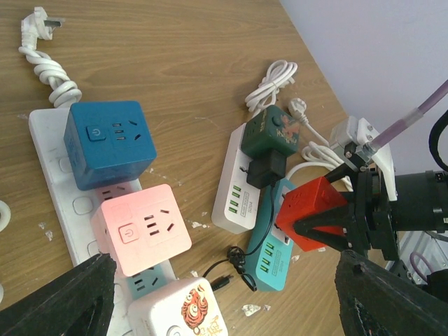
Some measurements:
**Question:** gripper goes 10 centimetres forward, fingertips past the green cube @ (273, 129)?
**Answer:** no

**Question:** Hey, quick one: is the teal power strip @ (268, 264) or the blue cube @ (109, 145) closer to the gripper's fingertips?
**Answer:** the blue cube

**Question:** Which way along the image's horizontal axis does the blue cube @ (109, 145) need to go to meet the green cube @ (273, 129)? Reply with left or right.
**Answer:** right

